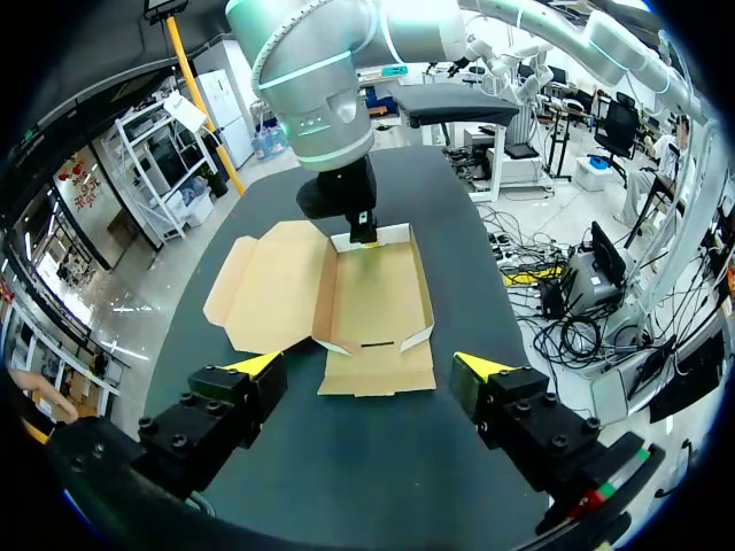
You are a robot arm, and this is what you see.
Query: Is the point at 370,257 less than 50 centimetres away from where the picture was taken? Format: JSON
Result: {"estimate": true}
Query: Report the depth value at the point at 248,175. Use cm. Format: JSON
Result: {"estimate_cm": 310.1}
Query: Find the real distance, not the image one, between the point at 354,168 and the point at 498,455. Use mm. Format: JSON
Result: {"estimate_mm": 380}
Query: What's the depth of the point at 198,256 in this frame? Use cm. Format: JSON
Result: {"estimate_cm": 199.4}
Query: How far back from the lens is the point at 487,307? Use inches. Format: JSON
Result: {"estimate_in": 12.3}
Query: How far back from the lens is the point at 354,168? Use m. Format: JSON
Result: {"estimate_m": 0.271}
